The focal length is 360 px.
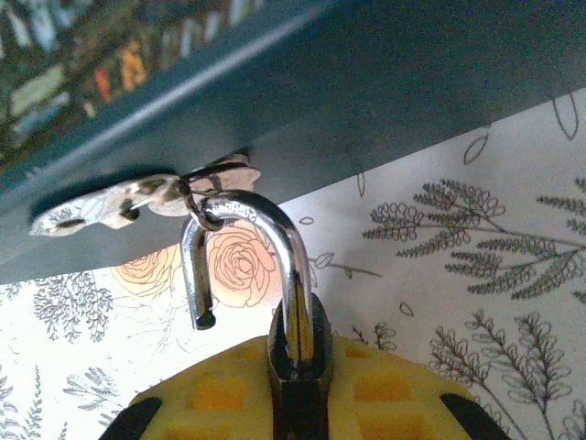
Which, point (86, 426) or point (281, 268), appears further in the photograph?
point (86, 426)

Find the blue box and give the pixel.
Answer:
[366, 101]

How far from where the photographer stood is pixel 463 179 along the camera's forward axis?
0.087 meters

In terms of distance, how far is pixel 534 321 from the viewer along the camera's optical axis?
0.082 metres

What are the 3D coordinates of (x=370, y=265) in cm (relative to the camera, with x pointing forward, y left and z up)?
(9.7, -2.0, -1.2)

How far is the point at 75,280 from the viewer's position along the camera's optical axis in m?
0.144

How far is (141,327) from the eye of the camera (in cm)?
13.0

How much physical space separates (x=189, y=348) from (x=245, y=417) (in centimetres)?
7.0

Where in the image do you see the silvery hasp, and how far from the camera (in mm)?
(119, 203), 61 mm

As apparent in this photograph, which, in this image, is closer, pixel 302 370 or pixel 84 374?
pixel 302 370

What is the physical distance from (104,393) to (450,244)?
0.138 meters

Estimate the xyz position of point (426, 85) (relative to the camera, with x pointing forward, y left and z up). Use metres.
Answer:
(0.060, -0.022, 0.023)

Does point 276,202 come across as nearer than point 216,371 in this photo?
No

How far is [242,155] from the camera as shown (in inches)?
2.60

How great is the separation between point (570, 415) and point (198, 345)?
10.3 centimetres

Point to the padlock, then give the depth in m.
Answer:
(295, 316), 0.072 m

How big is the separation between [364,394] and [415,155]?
0.058m

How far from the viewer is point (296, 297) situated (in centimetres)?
7.2

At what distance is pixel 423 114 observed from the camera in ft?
0.229

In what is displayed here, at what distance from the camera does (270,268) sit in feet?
0.357
